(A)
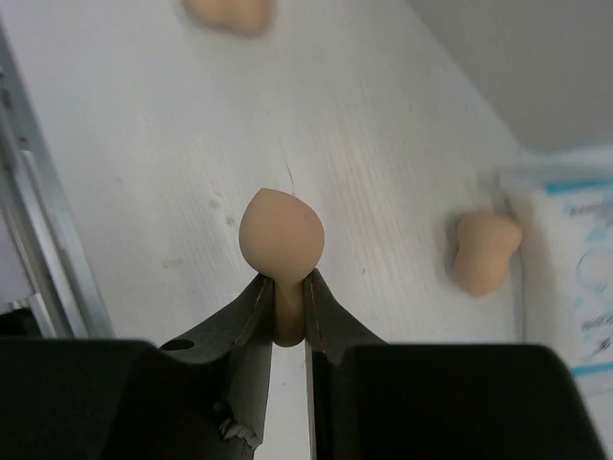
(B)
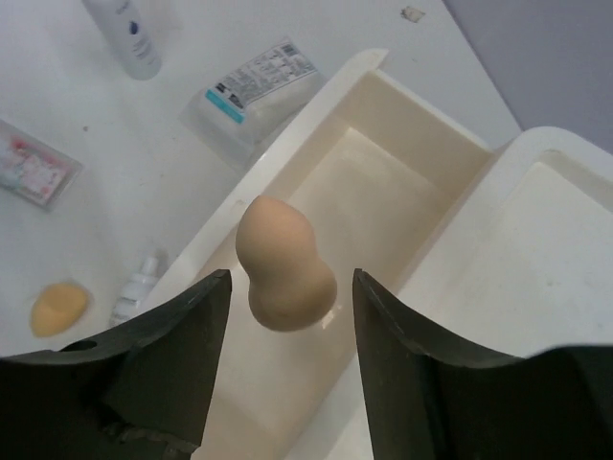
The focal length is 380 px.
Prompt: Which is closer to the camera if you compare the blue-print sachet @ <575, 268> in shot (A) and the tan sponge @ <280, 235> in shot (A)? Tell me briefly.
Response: It's the tan sponge.

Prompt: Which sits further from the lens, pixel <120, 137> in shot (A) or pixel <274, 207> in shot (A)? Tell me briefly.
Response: Pixel <120, 137> in shot (A), I'd say.

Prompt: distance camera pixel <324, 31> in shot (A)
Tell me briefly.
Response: Estimated at 10.7 inches.

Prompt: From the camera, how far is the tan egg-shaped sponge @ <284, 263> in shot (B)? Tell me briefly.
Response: 6.1 inches, roughly.

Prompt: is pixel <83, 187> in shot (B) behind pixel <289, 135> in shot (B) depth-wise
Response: Yep.

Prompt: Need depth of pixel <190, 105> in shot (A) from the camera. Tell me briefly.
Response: Approximately 10.8 inches.

